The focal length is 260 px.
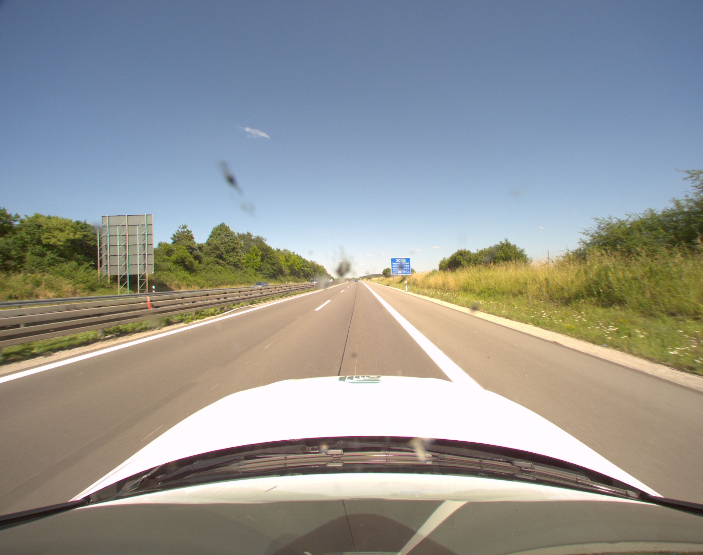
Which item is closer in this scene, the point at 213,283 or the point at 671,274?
the point at 671,274

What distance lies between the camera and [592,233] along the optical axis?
12.7 metres

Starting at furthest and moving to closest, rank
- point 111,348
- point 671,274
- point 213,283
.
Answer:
point 213,283, point 671,274, point 111,348

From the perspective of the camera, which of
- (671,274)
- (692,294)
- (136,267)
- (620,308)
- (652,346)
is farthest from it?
(136,267)

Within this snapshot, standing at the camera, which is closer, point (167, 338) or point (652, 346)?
point (652, 346)

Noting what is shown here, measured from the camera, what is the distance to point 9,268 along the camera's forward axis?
66.2 ft

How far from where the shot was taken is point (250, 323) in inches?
369

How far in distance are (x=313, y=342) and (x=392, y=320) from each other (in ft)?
11.7

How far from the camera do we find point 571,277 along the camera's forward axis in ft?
33.5

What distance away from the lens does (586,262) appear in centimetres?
1059

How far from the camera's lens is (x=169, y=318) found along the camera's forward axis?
32.5 ft

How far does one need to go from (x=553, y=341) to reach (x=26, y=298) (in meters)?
30.4

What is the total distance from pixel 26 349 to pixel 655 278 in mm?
15779

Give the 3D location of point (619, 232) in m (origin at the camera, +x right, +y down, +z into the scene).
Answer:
(10.38, -1.70, 10.37)

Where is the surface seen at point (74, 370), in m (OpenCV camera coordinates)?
(-4.96, 1.64, 4.63)

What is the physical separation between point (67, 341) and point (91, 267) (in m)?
28.6

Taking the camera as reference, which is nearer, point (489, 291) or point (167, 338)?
point (167, 338)

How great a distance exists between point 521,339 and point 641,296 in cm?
467

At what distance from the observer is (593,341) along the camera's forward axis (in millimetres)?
6088

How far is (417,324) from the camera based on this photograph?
8257mm

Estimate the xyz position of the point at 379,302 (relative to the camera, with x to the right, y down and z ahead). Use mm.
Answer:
(1424, 1592, 16197)

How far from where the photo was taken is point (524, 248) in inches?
782

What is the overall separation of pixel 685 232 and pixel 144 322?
17863 mm
